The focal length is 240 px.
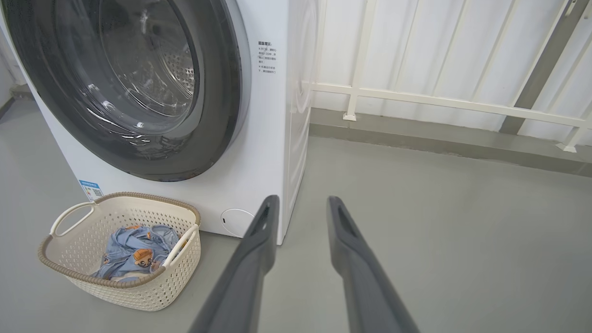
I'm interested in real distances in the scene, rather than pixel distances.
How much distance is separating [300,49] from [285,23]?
0.106 m

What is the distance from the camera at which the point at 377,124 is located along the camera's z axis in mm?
1216

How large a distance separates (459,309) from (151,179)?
722mm

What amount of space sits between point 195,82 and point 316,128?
819 millimetres

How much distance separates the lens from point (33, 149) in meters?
0.969

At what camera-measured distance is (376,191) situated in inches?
33.60

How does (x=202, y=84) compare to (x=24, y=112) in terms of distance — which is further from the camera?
(x=24, y=112)

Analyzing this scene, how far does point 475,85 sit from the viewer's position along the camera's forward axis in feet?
3.459

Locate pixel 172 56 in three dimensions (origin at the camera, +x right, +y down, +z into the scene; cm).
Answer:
(-23.8, -21.1, 44.6)

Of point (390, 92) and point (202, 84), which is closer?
point (202, 84)

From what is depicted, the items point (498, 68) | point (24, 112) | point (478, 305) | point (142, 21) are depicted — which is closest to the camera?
point (142, 21)

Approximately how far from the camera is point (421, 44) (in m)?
1.013

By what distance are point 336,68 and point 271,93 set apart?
0.832m

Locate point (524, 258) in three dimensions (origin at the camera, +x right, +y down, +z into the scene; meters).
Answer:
(0.620, 0.250, 0.632)

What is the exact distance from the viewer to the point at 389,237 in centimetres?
67.8

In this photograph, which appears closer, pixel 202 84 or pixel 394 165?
pixel 202 84

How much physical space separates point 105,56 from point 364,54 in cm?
92.6

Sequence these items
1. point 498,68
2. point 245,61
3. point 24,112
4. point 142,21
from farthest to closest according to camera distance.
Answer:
point 24,112, point 498,68, point 142,21, point 245,61

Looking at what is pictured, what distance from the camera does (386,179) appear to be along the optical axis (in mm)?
922

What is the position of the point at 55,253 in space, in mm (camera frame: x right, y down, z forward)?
(-486, 175, 457)

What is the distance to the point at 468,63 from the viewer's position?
101.2 centimetres

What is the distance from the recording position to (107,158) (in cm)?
50.2

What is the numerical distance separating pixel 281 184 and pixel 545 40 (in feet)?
4.074
